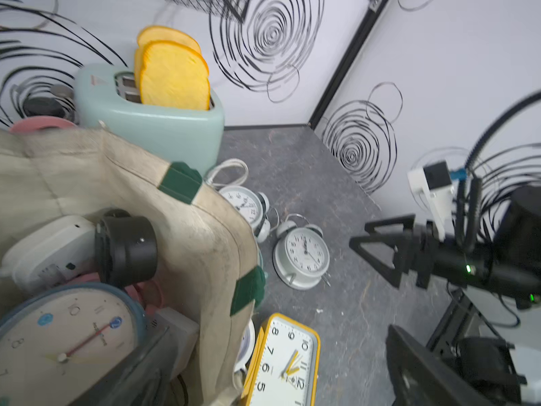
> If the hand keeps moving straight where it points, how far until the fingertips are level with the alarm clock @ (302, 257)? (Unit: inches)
approx. 12.0 in
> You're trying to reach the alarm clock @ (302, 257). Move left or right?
right
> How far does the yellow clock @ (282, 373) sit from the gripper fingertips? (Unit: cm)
approx. 30.6 cm
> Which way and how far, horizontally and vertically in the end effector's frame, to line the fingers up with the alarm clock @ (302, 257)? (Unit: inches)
right by 1.7 in, down by 8.3 in
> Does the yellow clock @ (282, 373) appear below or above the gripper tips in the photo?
below
